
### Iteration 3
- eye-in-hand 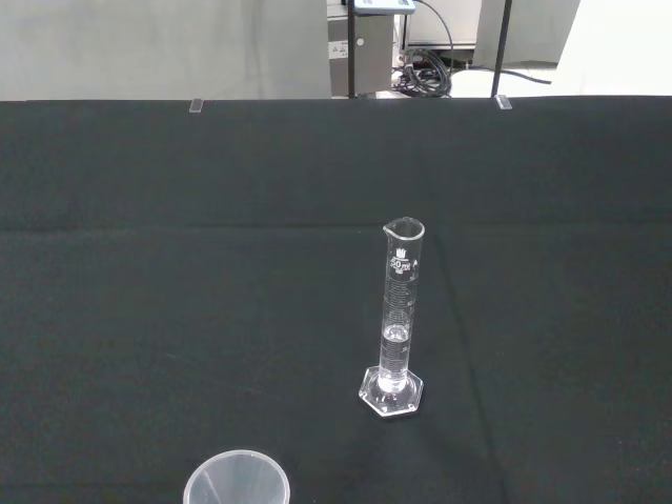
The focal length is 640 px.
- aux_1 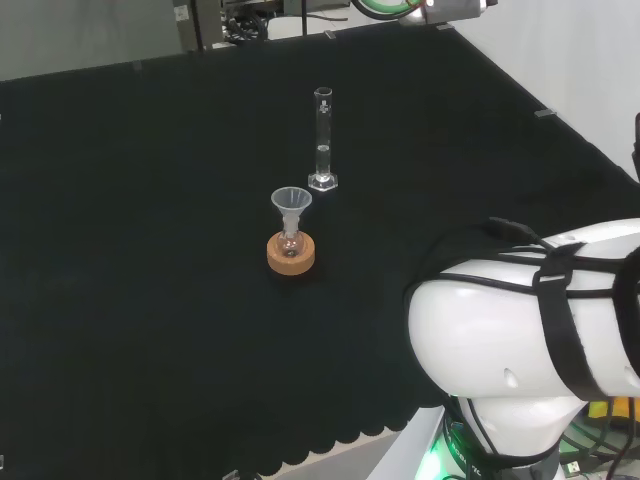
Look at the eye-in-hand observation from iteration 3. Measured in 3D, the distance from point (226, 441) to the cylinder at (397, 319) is 18.9cm.

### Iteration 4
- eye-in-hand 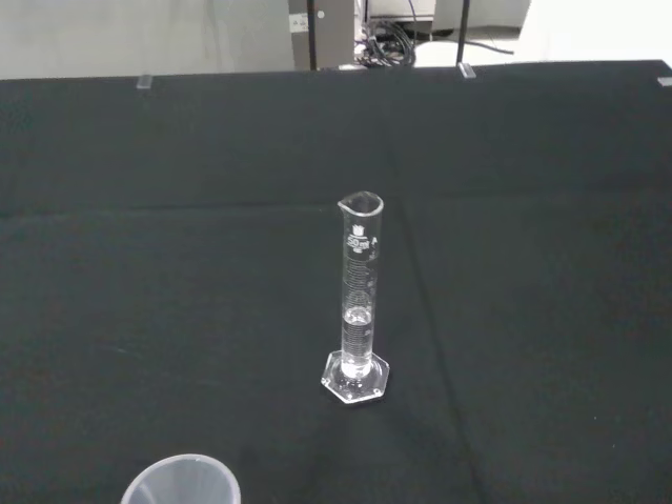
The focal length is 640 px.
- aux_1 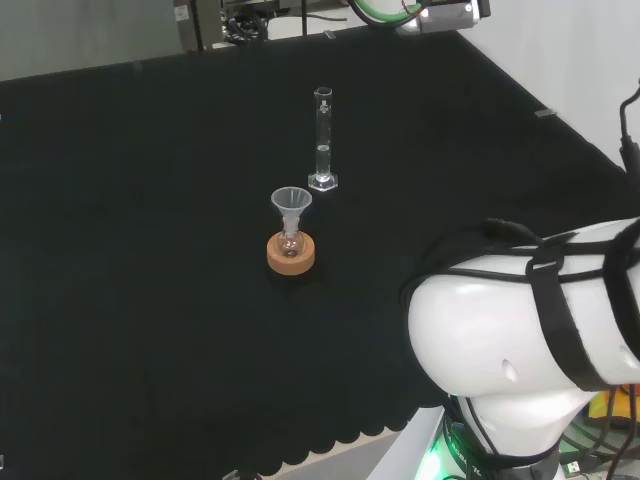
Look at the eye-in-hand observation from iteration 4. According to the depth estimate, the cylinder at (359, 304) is 50.2cm from the camera.
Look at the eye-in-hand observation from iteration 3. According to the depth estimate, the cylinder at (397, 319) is 53.4cm from the camera.
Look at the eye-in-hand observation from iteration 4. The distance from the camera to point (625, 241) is 72.6cm.
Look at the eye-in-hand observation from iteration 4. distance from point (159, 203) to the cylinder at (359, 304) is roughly 36.0cm
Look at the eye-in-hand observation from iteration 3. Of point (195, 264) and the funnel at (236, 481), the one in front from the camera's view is the funnel at (236, 481).
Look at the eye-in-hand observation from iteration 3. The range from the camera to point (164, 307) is 69.6cm.
